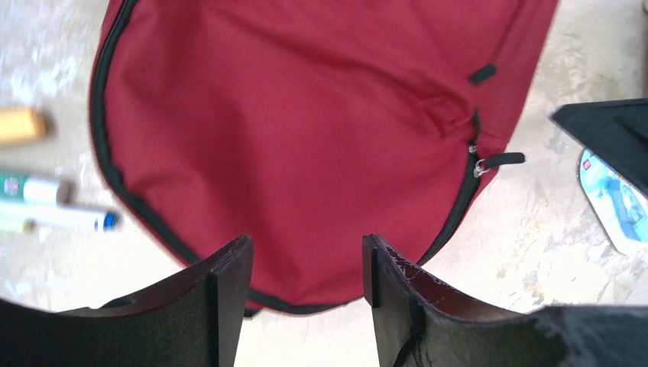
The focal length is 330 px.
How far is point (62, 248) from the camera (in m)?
0.270
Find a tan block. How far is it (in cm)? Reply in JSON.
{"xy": [21, 125], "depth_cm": 24.2}
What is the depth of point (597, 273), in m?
0.429
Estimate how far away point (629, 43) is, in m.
0.412
